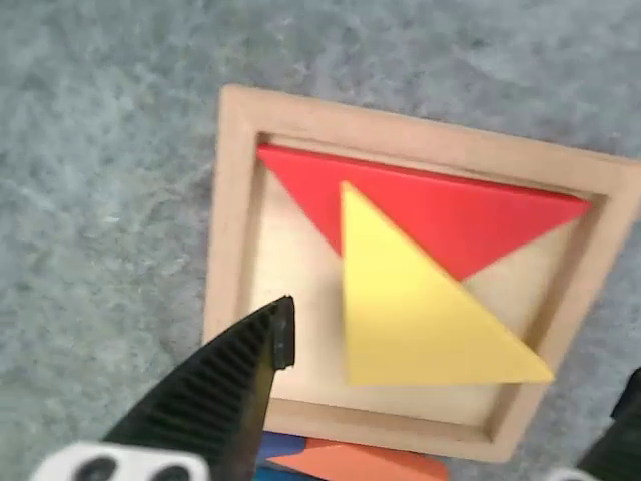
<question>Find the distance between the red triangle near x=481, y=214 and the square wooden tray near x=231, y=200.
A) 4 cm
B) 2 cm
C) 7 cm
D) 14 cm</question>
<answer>C)</answer>
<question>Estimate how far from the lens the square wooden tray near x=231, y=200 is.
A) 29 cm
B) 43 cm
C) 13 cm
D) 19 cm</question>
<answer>C)</answer>
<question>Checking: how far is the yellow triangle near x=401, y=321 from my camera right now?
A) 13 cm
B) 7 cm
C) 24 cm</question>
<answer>A)</answer>
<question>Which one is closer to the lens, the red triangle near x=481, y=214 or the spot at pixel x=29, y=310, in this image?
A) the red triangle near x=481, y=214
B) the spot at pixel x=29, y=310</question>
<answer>A)</answer>
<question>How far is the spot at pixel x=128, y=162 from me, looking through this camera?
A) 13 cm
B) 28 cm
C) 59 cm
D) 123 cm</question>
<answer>A)</answer>
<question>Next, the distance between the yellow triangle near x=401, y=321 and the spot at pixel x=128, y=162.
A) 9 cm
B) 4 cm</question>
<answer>A)</answer>
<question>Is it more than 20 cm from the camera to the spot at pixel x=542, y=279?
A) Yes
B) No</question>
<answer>B)</answer>
